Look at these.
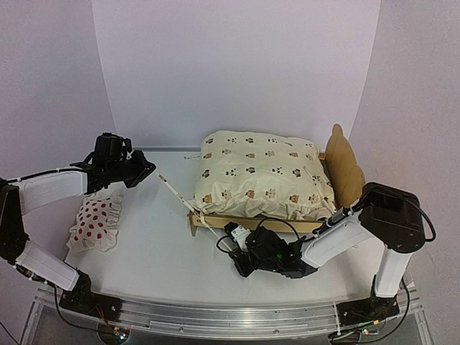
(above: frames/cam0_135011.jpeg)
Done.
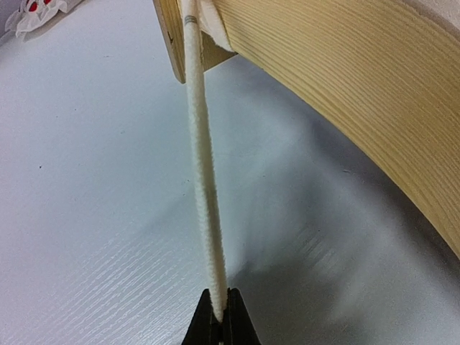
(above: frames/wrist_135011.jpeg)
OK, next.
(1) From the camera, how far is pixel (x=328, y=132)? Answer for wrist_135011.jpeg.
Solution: 13.8 centimetres.
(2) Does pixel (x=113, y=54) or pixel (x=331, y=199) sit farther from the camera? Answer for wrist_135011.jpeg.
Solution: Pixel (x=113, y=54).
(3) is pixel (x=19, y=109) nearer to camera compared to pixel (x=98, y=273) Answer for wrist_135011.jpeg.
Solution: No.
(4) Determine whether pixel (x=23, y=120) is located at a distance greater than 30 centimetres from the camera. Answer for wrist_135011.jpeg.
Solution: No.
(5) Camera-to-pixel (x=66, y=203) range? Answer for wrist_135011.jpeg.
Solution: 12.9 centimetres.
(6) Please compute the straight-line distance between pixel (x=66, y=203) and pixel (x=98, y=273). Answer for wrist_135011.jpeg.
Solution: 4.9 centimetres.
